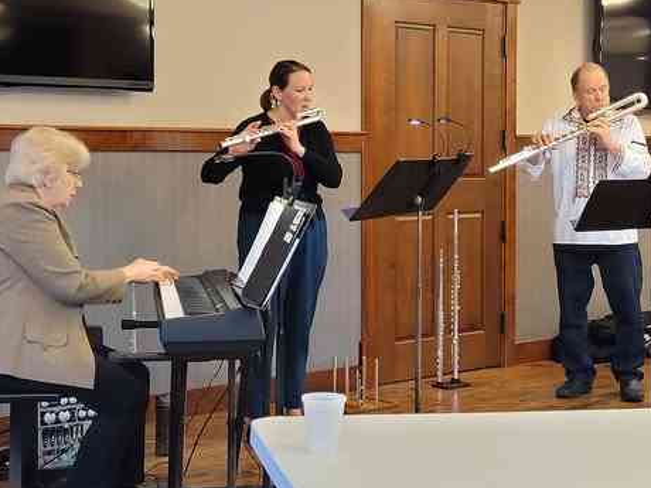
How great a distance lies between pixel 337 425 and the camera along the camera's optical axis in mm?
1476

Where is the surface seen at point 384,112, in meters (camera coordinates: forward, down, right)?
(4.89, -0.62, 0.28)

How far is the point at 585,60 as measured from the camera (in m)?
5.67

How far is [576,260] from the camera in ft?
14.5

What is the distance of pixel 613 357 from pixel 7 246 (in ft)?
9.45

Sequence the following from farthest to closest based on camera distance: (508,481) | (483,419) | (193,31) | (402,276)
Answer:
(402,276)
(193,31)
(483,419)
(508,481)

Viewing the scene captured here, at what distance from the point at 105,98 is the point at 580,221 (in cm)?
187

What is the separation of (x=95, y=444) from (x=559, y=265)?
2310mm

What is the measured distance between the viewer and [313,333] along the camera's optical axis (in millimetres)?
4690

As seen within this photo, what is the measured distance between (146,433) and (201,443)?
27cm

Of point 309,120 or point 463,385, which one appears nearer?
point 309,120

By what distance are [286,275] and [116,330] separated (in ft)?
2.95

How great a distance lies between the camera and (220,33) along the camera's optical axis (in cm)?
436

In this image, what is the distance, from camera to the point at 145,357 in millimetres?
2758

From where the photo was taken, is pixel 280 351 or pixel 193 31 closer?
pixel 280 351

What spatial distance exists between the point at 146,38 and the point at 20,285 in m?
1.59

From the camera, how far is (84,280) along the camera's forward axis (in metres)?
2.77

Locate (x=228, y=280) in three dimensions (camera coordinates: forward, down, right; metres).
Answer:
(3.01, 0.11, -0.28)

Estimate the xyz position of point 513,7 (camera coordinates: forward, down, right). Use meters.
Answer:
(5.32, -1.21, 0.96)

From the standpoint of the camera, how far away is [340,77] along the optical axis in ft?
15.5

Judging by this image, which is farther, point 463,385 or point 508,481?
point 463,385

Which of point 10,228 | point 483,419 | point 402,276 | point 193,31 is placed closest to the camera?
point 483,419

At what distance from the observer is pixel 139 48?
4060 mm
